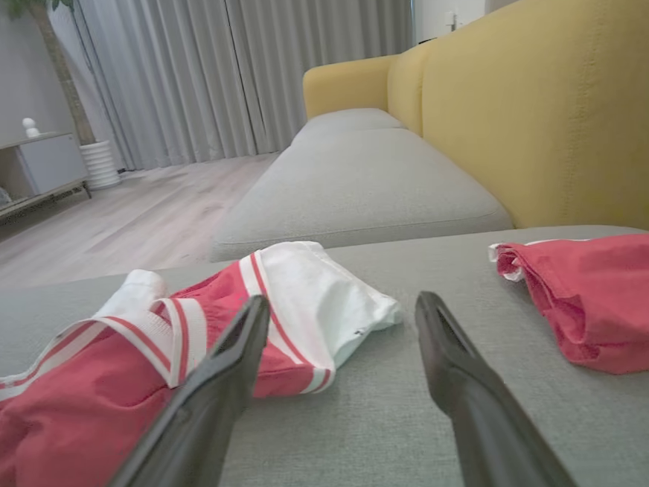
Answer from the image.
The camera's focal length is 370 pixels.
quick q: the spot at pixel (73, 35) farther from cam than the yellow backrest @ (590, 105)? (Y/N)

Y.

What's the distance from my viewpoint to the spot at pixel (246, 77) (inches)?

About 136.9 inches from the camera.

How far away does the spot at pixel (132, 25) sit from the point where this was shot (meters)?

About 3.369 meters.

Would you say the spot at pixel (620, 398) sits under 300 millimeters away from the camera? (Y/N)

Y.

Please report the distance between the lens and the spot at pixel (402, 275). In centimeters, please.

35.8 centimeters.

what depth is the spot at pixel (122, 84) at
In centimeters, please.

About 353.9 centimeters.

